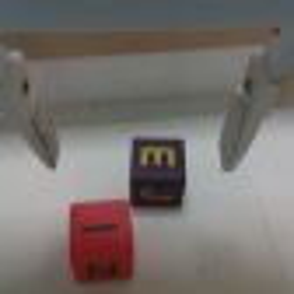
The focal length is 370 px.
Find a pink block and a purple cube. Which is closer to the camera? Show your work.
Pink block: at (103, 239), depth ≈ 19.1 cm
Purple cube: at (162, 173), depth ≈ 22.4 cm
Depths: 19.1 < 22.4
Closer to the camera: pink block
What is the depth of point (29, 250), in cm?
22.5
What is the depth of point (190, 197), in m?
0.251
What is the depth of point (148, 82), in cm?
29.0
